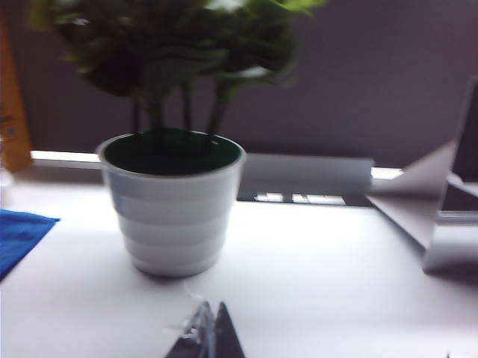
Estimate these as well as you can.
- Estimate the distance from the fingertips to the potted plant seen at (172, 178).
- 0.230 metres.
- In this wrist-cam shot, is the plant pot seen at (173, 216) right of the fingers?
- no
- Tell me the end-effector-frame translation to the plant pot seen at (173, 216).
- 0.064 metres left, 0.116 metres down and 0.212 metres forward.
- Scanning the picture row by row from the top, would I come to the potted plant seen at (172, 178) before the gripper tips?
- Yes.
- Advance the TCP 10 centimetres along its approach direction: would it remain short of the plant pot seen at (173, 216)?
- yes
